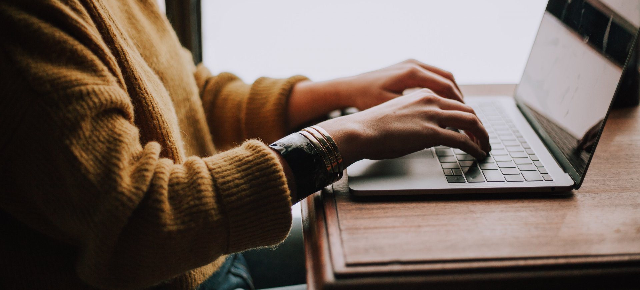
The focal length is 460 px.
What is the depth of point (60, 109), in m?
0.335
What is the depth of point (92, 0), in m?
0.401
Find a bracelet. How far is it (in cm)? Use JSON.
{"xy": [311, 159], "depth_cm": 41.9}
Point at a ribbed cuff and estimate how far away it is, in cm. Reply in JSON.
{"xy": [252, 195], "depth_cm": 38.9}
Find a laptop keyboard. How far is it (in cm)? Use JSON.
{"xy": [500, 154], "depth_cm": 49.2}
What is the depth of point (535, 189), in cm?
43.2
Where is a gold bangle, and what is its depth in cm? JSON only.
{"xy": [328, 152], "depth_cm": 42.6}
